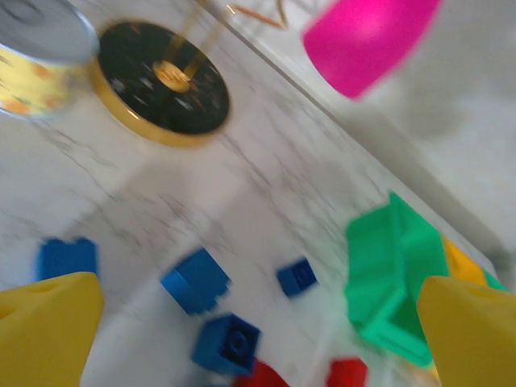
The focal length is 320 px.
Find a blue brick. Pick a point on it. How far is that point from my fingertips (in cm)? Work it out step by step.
Where the fingertips would meet: at (260, 290), depth ≈ 9.5 cm
Blue brick: at (296, 277), depth ≈ 31.6 cm
Forward = object depth - fingertip depth = 31.6 - 9.5 = 22.1 cm
Right of the fingertips ≈ 3.9 cm
Down from the fingertips ≈ 5.6 cm
Total distance = √(forward² + right² + down²) = √(22.1² + 3.9² + 5.6²) = 23.1 cm
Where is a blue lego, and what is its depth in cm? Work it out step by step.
Position in the image: (197, 280)
Opposite edges: (180, 262), (216, 305)
Apparent size = √((216 - 180)² + (305 - 262)²) = 56 px
Physical size ≈ 4.2 cm
Depth = focal length · physical size / apparent size = 320 · 4.2 / 56 = 24.0 cm
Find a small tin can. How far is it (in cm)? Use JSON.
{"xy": [49, 42], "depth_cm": 21.4}
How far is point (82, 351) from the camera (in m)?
0.085
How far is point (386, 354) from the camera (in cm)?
38.5
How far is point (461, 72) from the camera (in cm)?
49.0
